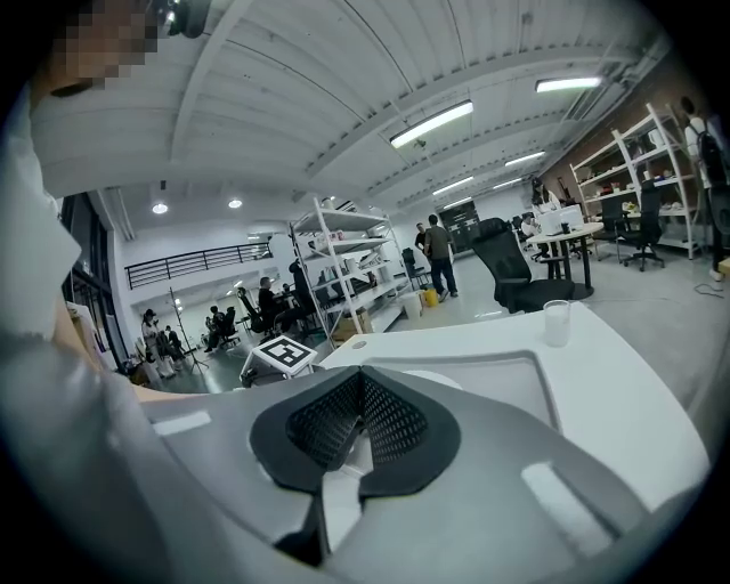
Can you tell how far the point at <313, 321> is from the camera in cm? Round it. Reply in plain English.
The point at <313, 321> sits about 228 cm away.
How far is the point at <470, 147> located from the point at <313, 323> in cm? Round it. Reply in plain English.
It's about 358 cm.
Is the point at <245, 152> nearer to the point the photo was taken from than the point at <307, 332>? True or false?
True
